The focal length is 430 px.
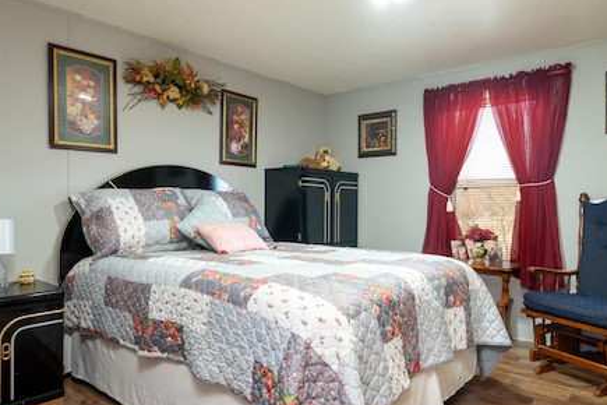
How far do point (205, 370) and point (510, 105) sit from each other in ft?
10.8

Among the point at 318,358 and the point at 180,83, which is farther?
the point at 180,83

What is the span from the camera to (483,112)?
3.93 metres

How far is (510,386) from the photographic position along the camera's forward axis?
8.70 ft

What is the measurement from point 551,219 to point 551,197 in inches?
7.2

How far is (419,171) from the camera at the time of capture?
170 inches

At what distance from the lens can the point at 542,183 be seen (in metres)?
3.56

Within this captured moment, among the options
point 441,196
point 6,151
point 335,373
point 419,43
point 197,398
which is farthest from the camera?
point 441,196

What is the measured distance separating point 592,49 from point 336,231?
2.60 meters

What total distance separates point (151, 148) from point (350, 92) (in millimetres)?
2398

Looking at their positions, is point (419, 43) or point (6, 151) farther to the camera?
point (419, 43)

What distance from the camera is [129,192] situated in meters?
2.97

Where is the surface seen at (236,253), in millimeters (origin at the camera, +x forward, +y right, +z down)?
(2762, -425, 329)

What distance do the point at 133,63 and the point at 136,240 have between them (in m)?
1.42

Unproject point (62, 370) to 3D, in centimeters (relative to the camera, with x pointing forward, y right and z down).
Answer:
(236, -132, 92)

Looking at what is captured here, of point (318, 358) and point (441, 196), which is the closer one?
point (318, 358)

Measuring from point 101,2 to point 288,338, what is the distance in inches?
98.0

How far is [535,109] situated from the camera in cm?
362

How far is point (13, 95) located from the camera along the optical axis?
107 inches

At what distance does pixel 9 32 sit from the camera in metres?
2.71

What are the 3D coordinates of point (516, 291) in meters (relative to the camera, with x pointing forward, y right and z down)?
(3.72, 1.87, 0.78)

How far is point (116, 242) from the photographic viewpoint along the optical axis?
2661 millimetres

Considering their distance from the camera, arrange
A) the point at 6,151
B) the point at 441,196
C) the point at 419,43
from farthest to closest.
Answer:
the point at 441,196
the point at 419,43
the point at 6,151
